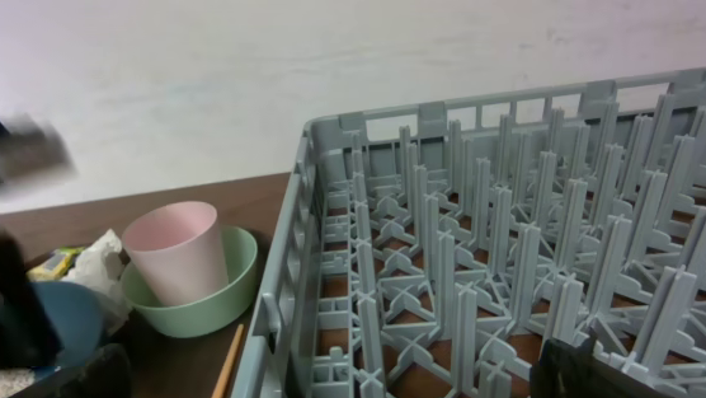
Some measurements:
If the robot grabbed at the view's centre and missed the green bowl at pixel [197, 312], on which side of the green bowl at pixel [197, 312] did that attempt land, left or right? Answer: Right
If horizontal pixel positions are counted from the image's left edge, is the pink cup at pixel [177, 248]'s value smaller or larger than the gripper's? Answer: Smaller
